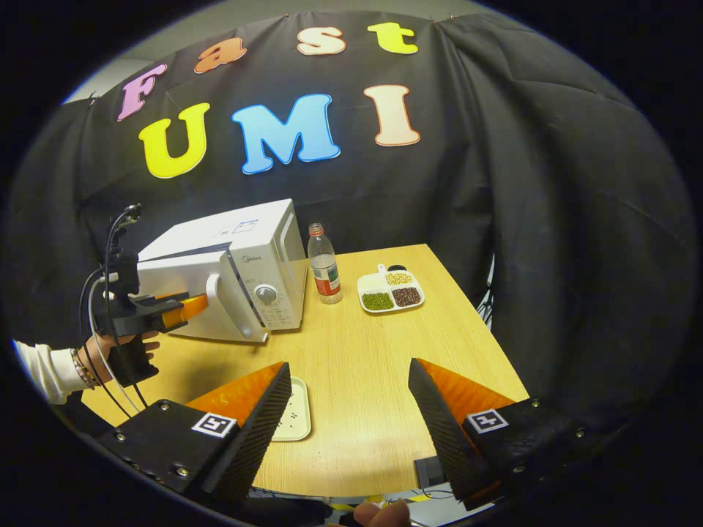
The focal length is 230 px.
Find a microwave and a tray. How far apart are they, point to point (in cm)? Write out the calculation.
Microwave: at (226, 257), depth ≈ 39.5 cm
Tray: at (373, 282), depth ≈ 62.6 cm
Gap across the image ≈ 30.3 cm
Depth gap = 62.6 - 39.5 = 23.1 cm
Distance = √(gap across the image² + depth gap²) = √(30.3² + 23.1²) = 38.1 cm
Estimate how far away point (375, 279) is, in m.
0.638
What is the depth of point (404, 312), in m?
0.527
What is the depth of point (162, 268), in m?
0.380
